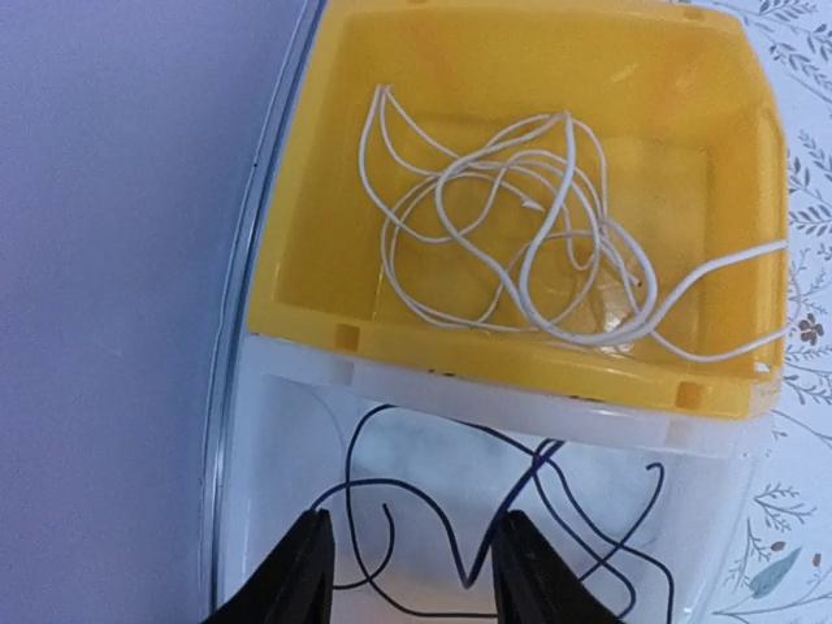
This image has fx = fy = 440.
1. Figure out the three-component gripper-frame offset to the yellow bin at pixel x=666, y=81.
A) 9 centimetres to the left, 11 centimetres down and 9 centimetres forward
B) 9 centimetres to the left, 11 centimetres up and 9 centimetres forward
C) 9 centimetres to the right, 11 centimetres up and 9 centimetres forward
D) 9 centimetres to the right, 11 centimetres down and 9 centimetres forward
C) 9 centimetres to the right, 11 centimetres up and 9 centimetres forward
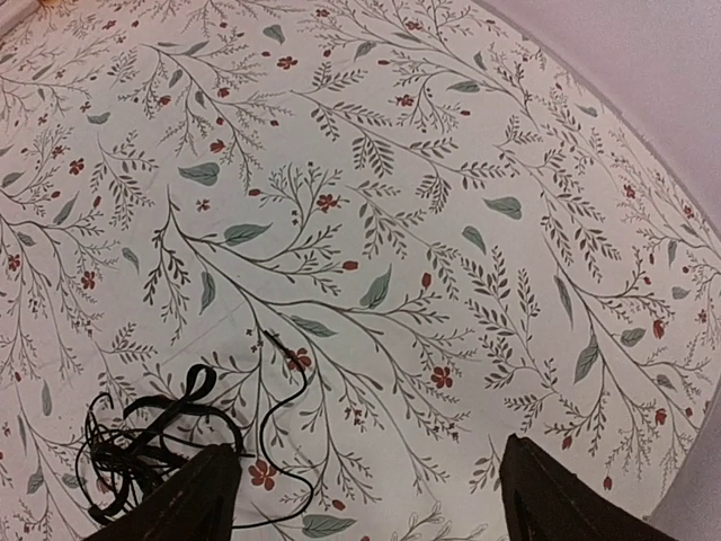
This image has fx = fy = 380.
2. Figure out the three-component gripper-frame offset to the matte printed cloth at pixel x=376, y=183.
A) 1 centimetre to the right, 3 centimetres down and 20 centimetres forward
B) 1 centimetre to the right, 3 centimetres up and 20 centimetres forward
B) 1 centimetre to the right, 3 centimetres up and 20 centimetres forward
